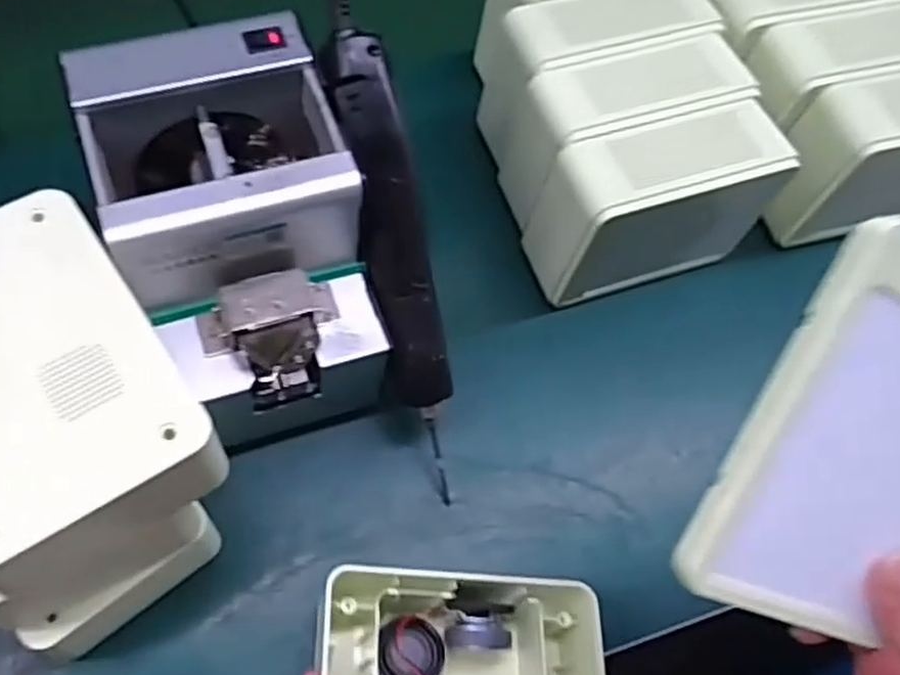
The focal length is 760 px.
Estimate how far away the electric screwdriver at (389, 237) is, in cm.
42.4
